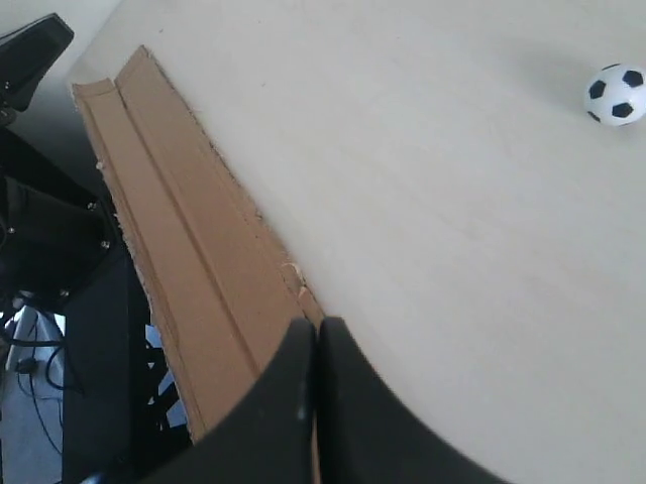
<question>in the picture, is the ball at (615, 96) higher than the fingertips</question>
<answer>yes</answer>
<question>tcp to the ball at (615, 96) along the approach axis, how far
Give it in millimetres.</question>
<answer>around 186 mm</answer>
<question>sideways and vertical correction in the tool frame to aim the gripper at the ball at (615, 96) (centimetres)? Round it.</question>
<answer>right 17 cm / up 4 cm</answer>
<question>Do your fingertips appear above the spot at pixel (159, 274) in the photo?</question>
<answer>no</answer>
